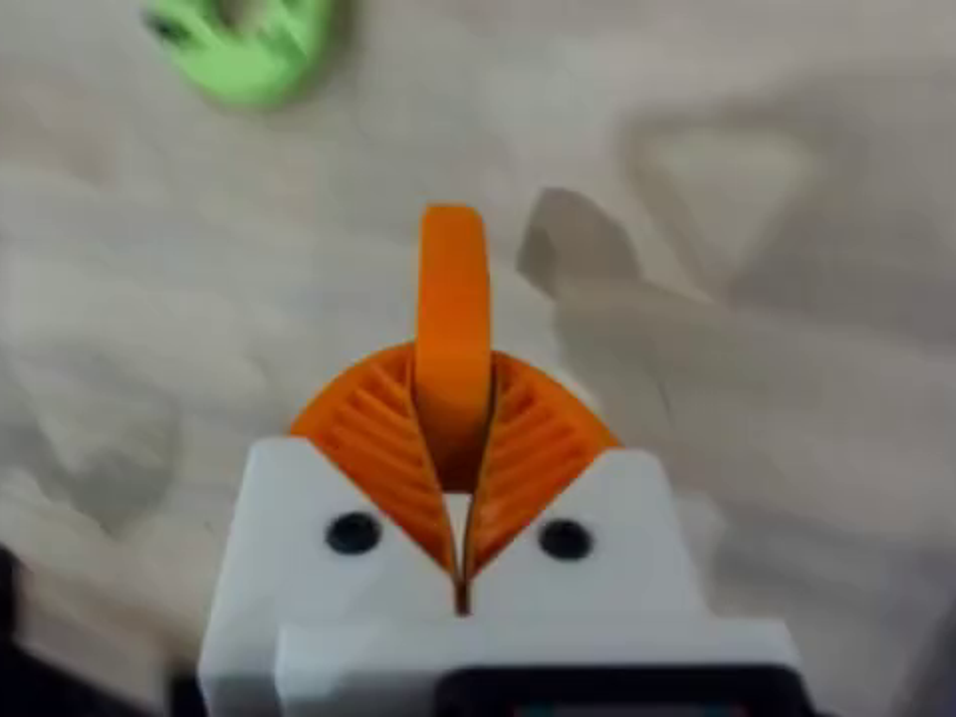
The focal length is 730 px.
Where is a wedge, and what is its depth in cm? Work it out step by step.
Pixel: (451, 317)
Edges: (415, 340), (488, 340)
Span in pixels = 488 - 415 = 73 px
Real span ~ 1.8 cm
Depth = focal length * real span / span in pixels = 730 * 1.8 / 73 = 18.0 cm
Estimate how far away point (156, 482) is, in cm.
42.2
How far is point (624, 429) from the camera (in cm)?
32.9
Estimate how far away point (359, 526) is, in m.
0.144
